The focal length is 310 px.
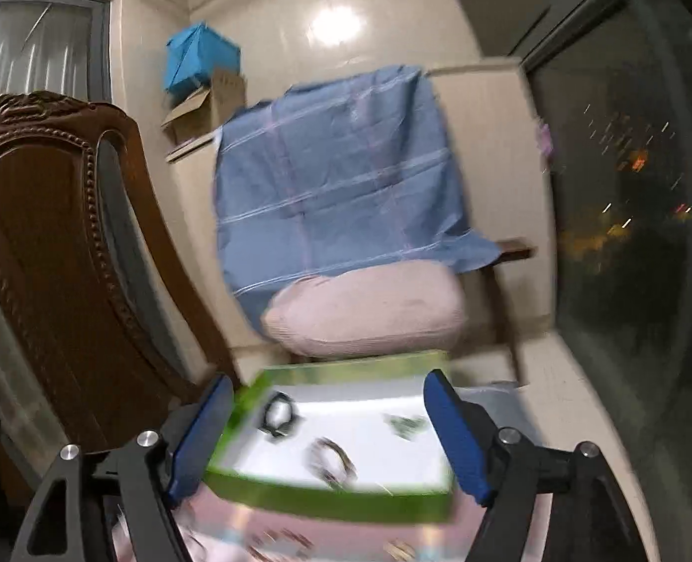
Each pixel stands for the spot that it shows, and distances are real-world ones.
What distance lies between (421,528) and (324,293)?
532 millimetres

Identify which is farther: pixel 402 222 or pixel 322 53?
pixel 322 53

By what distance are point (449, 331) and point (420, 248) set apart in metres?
0.62

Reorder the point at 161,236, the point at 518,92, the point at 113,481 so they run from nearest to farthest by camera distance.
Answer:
1. the point at 113,481
2. the point at 161,236
3. the point at 518,92

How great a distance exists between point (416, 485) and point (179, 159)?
1532 mm

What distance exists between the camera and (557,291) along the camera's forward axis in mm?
1055

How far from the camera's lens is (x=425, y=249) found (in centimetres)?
103.3

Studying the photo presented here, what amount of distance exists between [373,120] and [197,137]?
2.727 feet

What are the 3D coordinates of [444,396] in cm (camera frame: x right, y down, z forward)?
(3.6, 4.1, 10.1)

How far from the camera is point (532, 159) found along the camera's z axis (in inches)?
36.20

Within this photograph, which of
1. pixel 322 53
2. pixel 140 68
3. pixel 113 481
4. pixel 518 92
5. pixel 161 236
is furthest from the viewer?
pixel 322 53

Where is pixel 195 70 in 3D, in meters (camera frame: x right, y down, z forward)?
(-0.693, -1.015, 1.065)

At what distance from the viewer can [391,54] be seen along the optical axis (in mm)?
1238

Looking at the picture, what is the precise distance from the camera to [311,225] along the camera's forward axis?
1.11m

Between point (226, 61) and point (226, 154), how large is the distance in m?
0.68

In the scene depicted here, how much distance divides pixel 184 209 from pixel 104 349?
1.23m

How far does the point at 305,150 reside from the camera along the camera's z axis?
1.05 metres

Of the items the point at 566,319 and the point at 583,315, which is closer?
the point at 583,315

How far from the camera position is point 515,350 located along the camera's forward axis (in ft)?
2.92

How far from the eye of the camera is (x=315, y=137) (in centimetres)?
103.5

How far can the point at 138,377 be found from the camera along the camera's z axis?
310mm

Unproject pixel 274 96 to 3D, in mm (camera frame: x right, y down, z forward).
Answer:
(-373, -1009, 1411)

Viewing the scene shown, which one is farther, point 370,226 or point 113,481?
point 370,226
